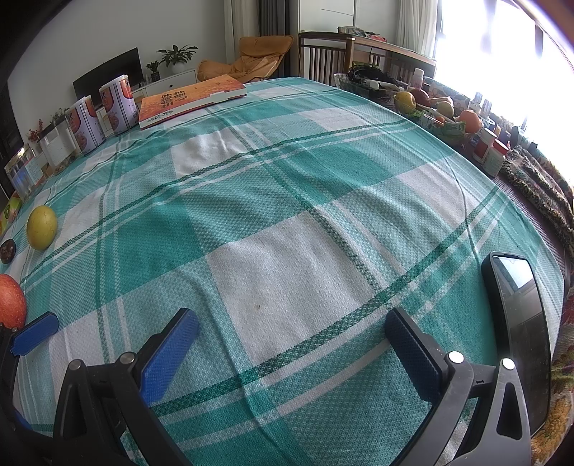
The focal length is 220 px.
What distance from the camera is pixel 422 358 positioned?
0.07 m

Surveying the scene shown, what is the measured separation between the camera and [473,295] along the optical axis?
0.362 feet

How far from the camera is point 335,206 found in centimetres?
15.8

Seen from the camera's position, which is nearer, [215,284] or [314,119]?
[215,284]

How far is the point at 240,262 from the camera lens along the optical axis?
0.13 meters

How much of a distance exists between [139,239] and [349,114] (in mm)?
309

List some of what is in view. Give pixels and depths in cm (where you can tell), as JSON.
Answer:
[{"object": "orange book", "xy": [190, 99], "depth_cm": 29.7}, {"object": "apple", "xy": [11, 299]}, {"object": "black phone", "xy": [520, 323]}]

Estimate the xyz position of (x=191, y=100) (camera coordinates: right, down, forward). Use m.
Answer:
(-0.171, -0.254, 0.294)

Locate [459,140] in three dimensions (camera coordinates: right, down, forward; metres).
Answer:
(0.385, -0.242, 0.348)

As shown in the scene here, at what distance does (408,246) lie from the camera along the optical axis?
0.14 metres

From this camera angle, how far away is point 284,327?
0.11 metres

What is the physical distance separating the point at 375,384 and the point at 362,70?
0.79 meters

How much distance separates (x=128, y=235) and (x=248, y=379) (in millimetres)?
144

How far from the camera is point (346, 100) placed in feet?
1.05

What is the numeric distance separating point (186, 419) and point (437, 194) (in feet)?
0.82

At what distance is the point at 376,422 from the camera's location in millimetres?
75

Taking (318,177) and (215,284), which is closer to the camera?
(215,284)

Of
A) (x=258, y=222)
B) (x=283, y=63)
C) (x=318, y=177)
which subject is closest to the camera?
(x=258, y=222)
